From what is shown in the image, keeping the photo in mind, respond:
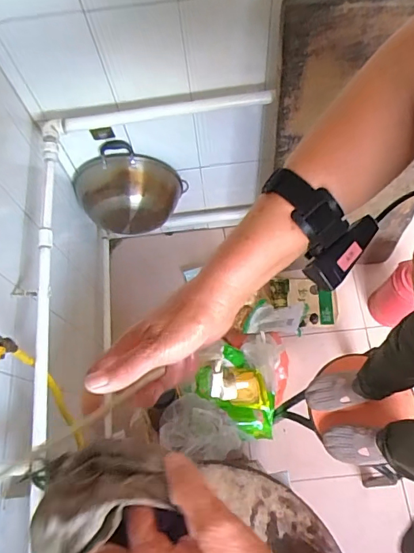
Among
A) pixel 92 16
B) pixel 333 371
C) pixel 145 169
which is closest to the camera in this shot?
pixel 92 16

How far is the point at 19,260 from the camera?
1102 millimetres

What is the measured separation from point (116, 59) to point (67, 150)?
421 millimetres

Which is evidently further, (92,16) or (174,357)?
(92,16)

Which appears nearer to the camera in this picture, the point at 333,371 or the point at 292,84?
the point at 292,84

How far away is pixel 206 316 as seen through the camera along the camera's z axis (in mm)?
335

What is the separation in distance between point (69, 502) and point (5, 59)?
106.4 cm

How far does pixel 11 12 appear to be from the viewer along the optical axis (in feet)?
3.018

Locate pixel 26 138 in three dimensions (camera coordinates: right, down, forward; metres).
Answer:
(-0.513, -0.392, 1.232)

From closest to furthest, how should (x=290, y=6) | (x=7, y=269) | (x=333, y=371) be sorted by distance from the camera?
(x=290, y=6) < (x=7, y=269) < (x=333, y=371)

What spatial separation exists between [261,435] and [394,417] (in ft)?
1.329

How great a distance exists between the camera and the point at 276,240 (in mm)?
337

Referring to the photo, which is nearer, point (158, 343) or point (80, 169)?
point (158, 343)

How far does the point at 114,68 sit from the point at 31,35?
0.205m

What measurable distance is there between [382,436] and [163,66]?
1.098 metres

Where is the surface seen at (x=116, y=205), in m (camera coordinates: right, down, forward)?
(-0.292, -0.230, 1.407)

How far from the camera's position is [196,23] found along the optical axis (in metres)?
0.996

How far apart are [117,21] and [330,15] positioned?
1.519 ft

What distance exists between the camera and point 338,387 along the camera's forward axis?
3.771ft

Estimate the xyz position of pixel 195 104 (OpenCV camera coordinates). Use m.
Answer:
(-0.029, -0.440, 1.104)

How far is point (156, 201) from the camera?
1.447m

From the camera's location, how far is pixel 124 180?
1.330 meters

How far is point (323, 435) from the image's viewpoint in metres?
1.130
